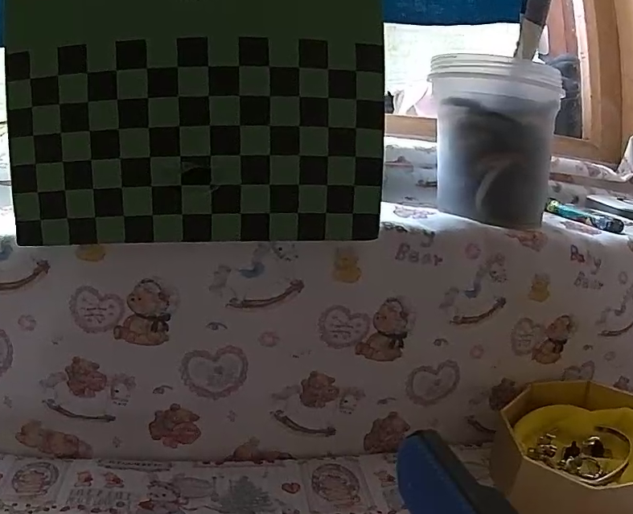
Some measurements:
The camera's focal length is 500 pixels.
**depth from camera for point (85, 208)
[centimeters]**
20.2 centimetres

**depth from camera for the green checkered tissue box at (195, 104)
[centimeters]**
20.1 centimetres

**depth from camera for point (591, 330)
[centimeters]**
31.2 centimetres

